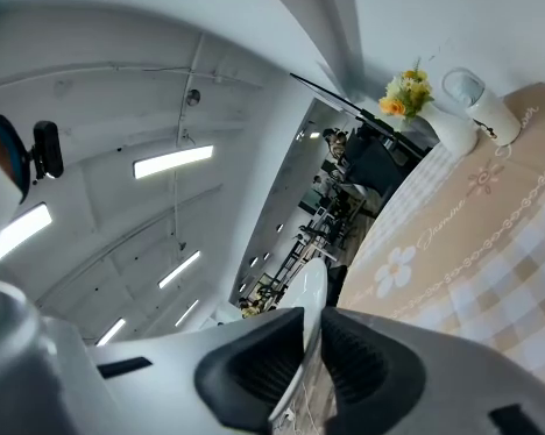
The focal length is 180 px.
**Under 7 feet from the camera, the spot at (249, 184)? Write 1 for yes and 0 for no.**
0

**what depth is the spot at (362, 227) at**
10.9 feet

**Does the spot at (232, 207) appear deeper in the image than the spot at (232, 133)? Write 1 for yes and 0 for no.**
1

